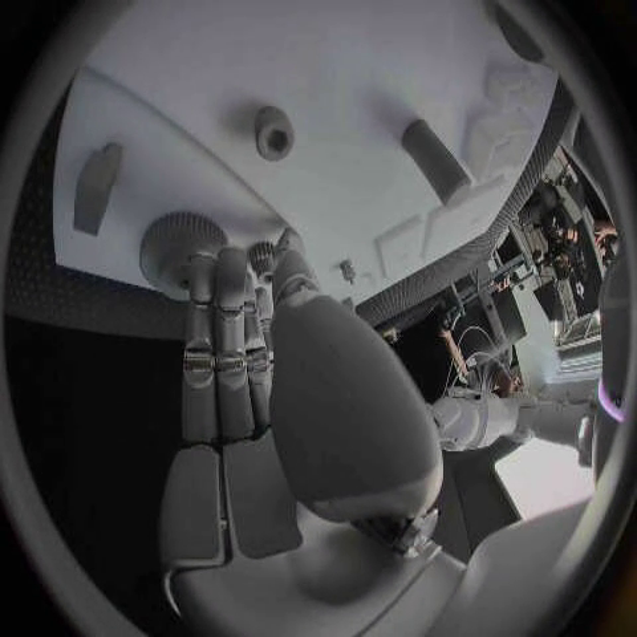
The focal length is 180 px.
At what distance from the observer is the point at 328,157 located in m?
0.075

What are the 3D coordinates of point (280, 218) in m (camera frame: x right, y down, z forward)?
(-0.021, -0.052, 0.108)

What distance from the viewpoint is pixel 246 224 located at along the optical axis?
10.3 cm

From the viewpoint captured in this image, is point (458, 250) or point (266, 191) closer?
point (266, 191)

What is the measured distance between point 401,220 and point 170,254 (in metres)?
0.183

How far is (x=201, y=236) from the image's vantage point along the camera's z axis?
0.084 m

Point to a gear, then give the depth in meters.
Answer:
[177,247], 0.080 meters

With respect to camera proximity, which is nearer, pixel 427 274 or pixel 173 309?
pixel 173 309

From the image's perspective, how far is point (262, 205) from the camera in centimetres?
9.5

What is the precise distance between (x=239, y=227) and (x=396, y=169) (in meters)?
0.103

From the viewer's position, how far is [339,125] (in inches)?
2.41

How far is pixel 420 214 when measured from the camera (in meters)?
0.144

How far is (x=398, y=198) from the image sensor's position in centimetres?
11.8

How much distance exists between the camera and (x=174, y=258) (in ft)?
0.272

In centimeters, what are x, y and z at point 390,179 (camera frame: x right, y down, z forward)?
(5.1, -7.3, 9.9)

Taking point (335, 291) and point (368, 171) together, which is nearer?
point (368, 171)

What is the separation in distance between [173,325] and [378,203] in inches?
9.22

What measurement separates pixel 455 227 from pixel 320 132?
220 millimetres
